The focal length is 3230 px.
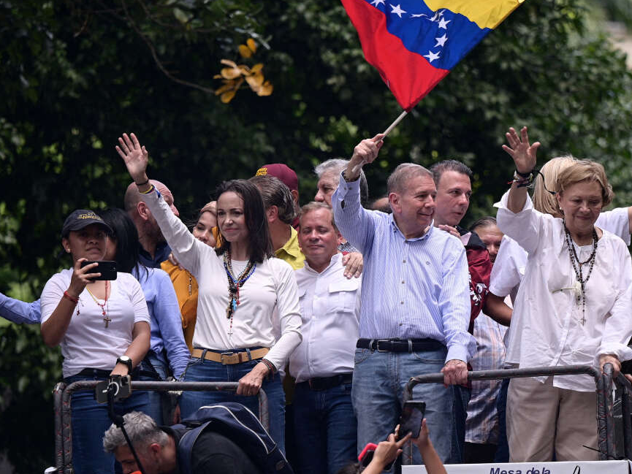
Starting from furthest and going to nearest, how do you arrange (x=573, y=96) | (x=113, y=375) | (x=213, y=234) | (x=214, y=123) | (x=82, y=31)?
(x=573, y=96) → (x=214, y=123) → (x=82, y=31) → (x=213, y=234) → (x=113, y=375)

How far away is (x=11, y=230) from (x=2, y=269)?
2848mm

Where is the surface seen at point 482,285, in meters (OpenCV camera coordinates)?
(0.92, 0.27, 17.86)

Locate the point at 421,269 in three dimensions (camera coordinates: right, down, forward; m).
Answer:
(0.53, 0.17, 16.35)

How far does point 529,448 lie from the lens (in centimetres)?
1549

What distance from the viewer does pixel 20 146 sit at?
106ft

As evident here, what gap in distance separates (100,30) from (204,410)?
17071 mm

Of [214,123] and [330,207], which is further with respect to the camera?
[214,123]

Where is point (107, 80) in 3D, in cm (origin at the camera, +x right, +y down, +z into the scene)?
(-211, -158, 3270)

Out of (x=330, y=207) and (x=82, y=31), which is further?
(x=82, y=31)

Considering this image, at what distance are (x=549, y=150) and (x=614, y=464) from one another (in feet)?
73.5

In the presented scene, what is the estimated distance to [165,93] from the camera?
110 feet

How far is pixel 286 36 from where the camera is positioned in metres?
34.7

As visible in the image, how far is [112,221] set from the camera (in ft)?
57.9

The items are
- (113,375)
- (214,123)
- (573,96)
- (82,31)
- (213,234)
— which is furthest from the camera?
(573,96)

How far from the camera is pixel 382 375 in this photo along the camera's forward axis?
632 inches

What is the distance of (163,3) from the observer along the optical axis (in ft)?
90.7

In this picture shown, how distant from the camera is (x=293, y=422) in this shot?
1723 cm

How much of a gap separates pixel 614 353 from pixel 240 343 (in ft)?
7.57

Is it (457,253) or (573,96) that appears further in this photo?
(573,96)

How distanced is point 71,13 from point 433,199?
13059 mm

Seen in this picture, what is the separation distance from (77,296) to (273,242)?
6.76 ft

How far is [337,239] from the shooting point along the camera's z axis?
1780cm
